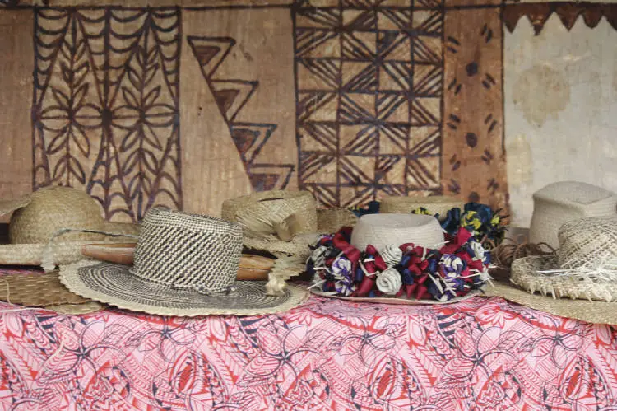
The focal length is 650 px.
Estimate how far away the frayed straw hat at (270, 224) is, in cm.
210.7
